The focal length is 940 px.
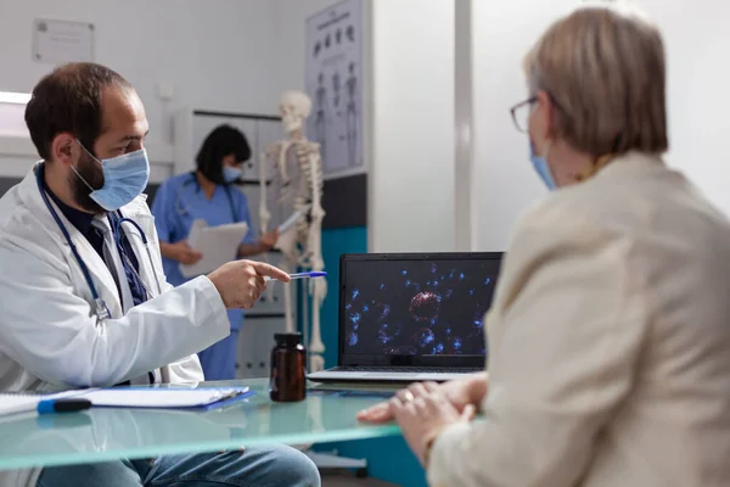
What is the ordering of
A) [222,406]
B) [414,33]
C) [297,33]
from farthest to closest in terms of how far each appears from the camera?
[297,33], [414,33], [222,406]

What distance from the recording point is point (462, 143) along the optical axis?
10.6 feet

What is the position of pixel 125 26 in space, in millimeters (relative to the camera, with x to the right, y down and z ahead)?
(-1264, -1149, 4996)

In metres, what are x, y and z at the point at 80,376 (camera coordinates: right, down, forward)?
(-0.49, 0.23, 1.63)

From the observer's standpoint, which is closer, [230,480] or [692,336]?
[692,336]

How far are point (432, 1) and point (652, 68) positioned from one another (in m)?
2.97

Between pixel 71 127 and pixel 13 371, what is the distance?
1.67 ft

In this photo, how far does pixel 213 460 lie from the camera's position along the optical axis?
1787 mm

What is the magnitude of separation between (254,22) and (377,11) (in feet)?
5.10

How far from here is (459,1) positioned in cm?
321

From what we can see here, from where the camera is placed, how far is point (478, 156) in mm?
3195

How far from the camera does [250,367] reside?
4801mm

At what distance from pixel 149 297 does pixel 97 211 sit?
21 centimetres

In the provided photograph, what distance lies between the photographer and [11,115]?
255 cm

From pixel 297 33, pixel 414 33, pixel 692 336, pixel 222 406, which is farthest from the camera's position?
pixel 297 33

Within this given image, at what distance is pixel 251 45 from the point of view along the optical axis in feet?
17.4

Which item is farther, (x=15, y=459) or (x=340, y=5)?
(x=340, y=5)

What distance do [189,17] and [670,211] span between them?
14.9 feet

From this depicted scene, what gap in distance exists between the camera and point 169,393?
153 centimetres

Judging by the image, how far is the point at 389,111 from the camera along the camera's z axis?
396 centimetres

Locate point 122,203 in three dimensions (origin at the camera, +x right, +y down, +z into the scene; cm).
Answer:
(-50, -8, 195)

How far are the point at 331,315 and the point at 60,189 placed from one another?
2.71 m
